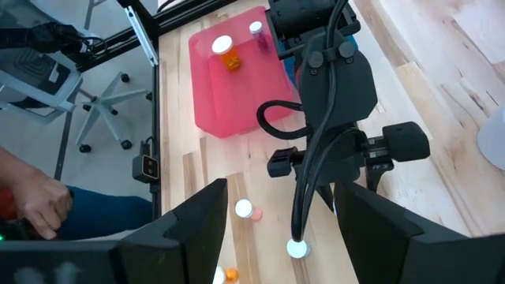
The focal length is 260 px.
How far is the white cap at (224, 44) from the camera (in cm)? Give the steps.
Actual size ≈ 4.5 cm
Edges: (212, 44), (232, 44)
Size in pixels = 232 - 212 = 20 px
Depth = focal length × actual size / size in pixels = 260 × 4.5 / 20 = 58.5 cm
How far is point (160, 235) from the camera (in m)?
0.060
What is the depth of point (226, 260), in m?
0.425
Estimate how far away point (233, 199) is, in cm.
46.5
